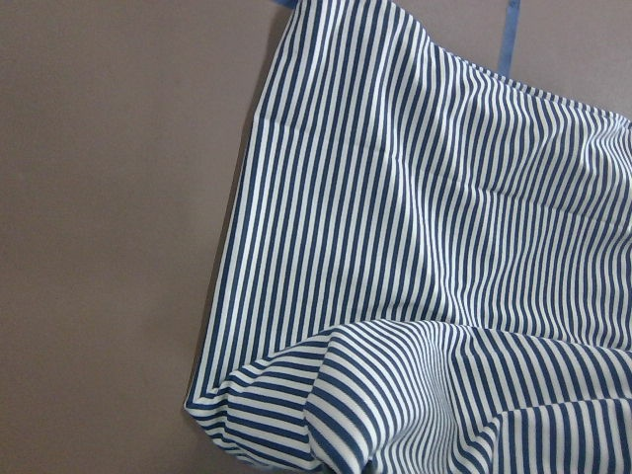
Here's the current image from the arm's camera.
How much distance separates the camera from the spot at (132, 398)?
241mm
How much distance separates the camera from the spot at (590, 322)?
314mm
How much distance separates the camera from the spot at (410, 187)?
280mm
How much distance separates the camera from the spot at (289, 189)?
264mm
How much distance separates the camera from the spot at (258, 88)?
264mm
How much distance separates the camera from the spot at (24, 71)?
230mm
